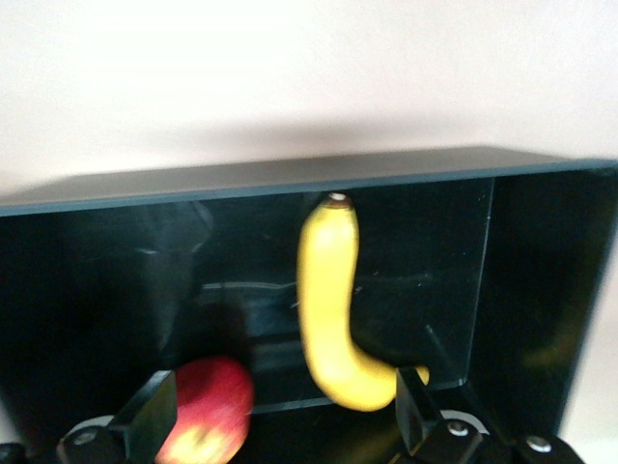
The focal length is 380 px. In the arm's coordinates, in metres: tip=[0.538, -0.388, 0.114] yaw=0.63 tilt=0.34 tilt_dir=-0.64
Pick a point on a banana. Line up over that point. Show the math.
Banana: at (354, 379)
Going straight down, the gripper lands at: (280, 252)
Gap right in the image ≈ 0.052 m
Gap up in the image ≈ -0.095 m
Image right, in the arm's axes = (cos(yaw), sin(yaw)) = (cos(0.63), sin(0.63)) = (0.808, 0.589)
Image up, in the arm's axes = (-sin(yaw), cos(yaw)) = (-0.589, 0.808)
Move = gap right × image right + gap up × image up = 0.052 × (0.808, 0.589) + (-0.095) × (-0.589, 0.808) = (0.098, -0.046) m
New position = tip + move = (0.538, -0.388) + (0.098, -0.046) = (0.636, -0.434) m
Distance to move = √(0.098² + (-0.046)²) = 0.108 m
Already lined up (within 0.02 m)? 0.108 ≥ 0.02, so no
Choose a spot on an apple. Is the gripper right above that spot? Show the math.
Apple: at (209, 432)
Going straight down, the gripper lands at: (280, 252)
Gap right in the image ≈ -0.055 m
Gap up in the image ≈ -0.100 m
Image right, in the arm's axes = (cos(yaw), sin(yaw)) = (cos(0.63), sin(0.63)) = (0.808, 0.589)
Image up, in the arm's axes = (-sin(yaw), cos(yaw)) = (-0.589, 0.808)
Move = gap right × image right + gap up × image up = -0.055 × (0.808, 0.589) + (-0.100) × (-0.589, 0.808) = (0.014, -0.113) m
New position = tip + move = (0.538, -0.388) + (0.014, -0.113) = (0.552, -0.501) m
Distance to move = √(0.014² + (-0.113)²) = 0.114 m
Lined up (within 0.02 m)? 0.114 ≥ 0.02, so no
